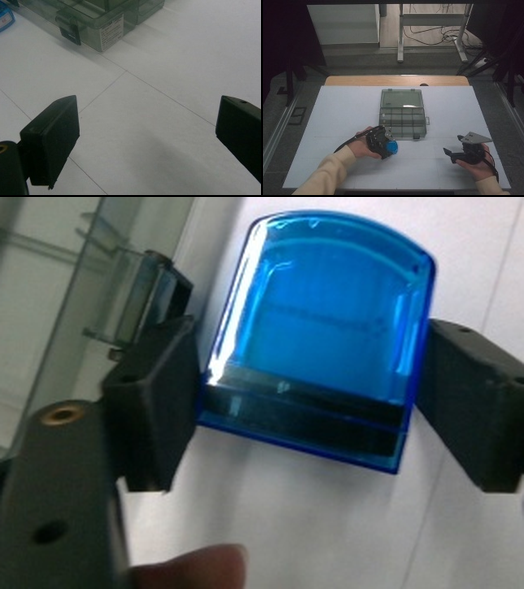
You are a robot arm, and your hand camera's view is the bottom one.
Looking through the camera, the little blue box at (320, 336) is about 9.1 cm away.
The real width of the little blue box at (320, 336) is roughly 4.7 cm.
